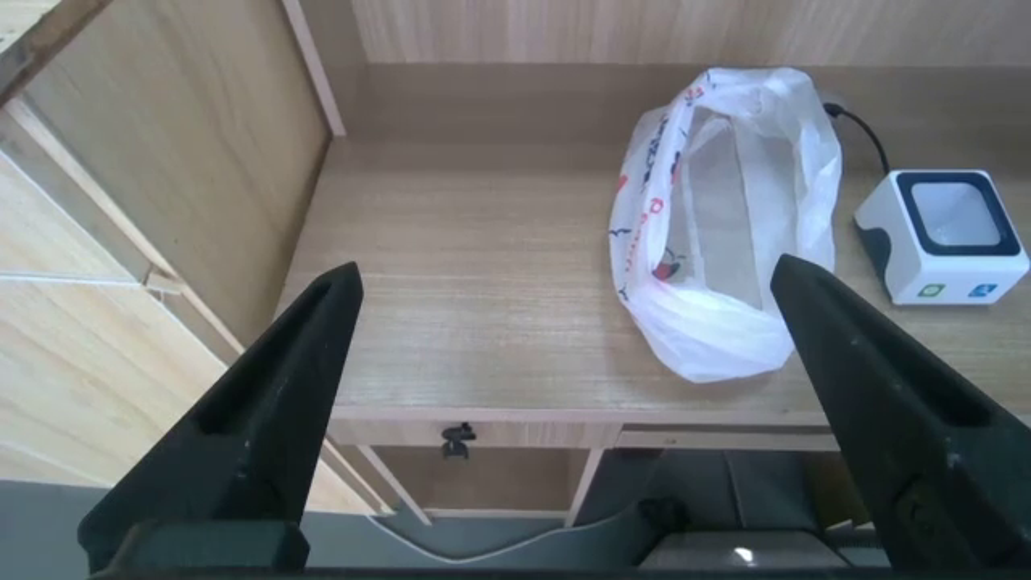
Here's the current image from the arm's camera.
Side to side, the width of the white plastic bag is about 19.3 cm.
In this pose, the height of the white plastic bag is 9.8 cm.
